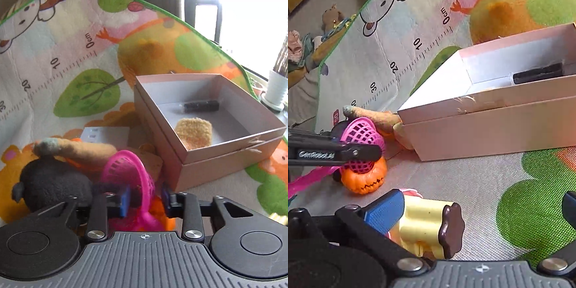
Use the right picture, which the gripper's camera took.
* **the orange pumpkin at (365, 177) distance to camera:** 25.5 centimetres
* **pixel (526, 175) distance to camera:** 19.1 centimetres
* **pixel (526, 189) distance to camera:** 17.9 centimetres
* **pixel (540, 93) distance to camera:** 17.1 centimetres
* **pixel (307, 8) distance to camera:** 136.2 centimetres
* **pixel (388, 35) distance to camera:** 62.4 centimetres
